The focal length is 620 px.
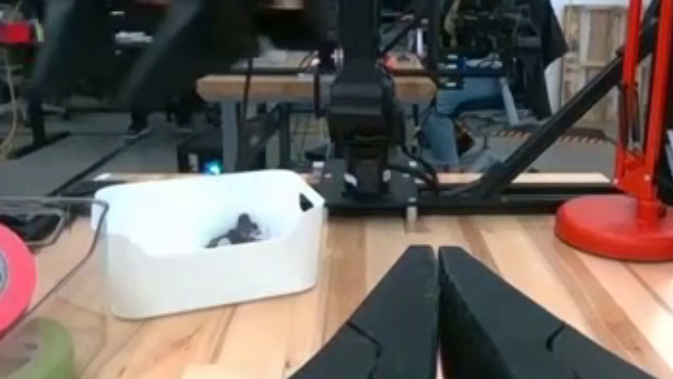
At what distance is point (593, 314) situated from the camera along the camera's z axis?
0.521 metres

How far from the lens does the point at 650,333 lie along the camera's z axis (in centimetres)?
48.8

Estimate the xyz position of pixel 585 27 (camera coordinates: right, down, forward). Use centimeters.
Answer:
(190.1, -123.1, 457.4)

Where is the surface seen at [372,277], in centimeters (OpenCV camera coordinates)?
(3.5, 8.5, 60.3)

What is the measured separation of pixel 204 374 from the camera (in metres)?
0.458

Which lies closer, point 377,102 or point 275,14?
point 275,14

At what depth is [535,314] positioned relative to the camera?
7.7 centimetres

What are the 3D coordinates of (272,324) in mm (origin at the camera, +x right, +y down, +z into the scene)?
(-52, 110, 523)

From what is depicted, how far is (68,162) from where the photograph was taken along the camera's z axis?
4.090 metres

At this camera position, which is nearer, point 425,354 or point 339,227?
point 425,354

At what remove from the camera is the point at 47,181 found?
3719mm

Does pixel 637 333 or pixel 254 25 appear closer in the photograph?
pixel 254 25

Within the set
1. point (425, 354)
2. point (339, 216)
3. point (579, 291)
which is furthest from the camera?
point (339, 216)

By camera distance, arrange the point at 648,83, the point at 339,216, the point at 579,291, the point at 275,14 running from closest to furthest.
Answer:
the point at 275,14 < the point at 579,291 < the point at 648,83 < the point at 339,216

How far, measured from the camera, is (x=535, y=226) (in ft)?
2.374

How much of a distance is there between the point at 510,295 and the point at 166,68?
0.248 meters

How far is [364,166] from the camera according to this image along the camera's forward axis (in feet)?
2.510

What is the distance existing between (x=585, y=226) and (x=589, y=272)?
0.238ft

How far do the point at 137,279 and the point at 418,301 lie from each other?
47.3 centimetres

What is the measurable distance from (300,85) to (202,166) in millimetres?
810

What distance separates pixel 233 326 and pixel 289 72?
1.704m

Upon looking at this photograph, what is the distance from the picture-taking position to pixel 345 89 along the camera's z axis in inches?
28.48

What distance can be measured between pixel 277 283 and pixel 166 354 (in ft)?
0.381
